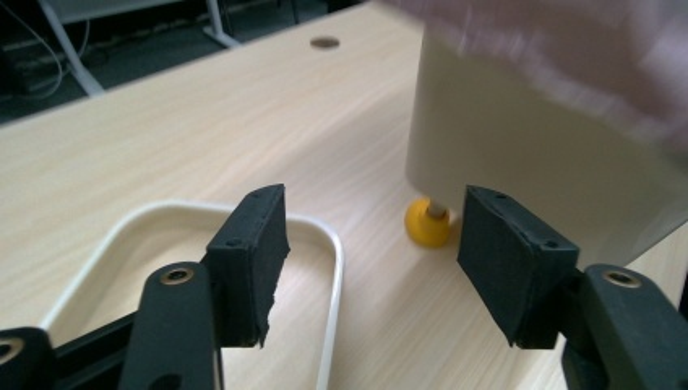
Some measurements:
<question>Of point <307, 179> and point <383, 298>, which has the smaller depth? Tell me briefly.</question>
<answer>Pretty sure it's point <383, 298>.</answer>
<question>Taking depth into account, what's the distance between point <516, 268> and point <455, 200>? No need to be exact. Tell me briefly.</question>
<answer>Roughly 15cm.</answer>
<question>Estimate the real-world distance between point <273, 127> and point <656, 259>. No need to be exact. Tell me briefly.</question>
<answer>Straight line: 38cm.</answer>
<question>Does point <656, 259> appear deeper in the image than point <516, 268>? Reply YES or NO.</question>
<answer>YES</answer>
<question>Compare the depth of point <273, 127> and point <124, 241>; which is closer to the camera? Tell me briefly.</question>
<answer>Point <124, 241> is closest.</answer>
